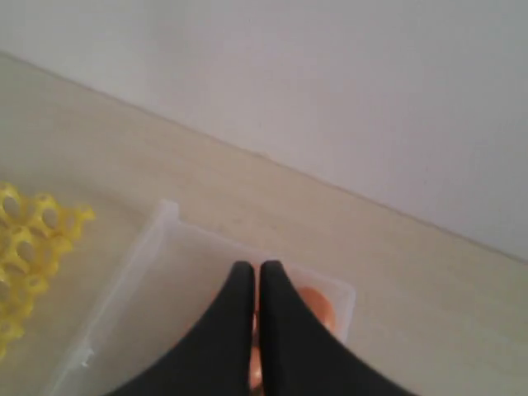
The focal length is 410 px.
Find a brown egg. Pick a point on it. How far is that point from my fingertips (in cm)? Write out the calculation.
Where the fingertips would meet: at (261, 289), depth ≈ 12.0 cm
Brown egg: at (318, 303), depth ≈ 44.2 cm
Ahead = object depth - fingertip depth = 44.2 - 12.0 = 32.2 cm
Right of the fingertips ≈ 6.0 cm
Down from the fingertips ≈ 10.0 cm
Total distance = √(ahead² + right² + down²) = √(32.2² + 6.0² + 10.0²) = 34.2 cm
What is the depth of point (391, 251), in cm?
54.2
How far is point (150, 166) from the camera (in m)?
0.579
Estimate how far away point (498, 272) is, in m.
0.543
